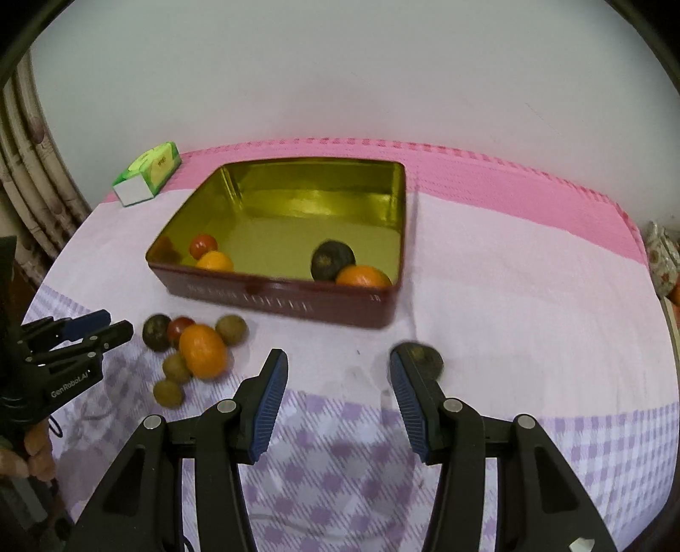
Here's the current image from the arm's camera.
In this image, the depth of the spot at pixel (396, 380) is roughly 10.4 cm.
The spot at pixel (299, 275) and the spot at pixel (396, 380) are 15.3 cm apart.
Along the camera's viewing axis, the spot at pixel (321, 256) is 21.3 cm out.
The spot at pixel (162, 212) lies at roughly 33.2 cm from the camera.
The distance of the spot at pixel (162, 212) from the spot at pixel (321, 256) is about 30.3 cm.
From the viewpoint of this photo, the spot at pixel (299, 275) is 23.6 cm away.
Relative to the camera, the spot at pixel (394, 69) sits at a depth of 28.6 cm.
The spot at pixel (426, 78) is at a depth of 28.6 cm.
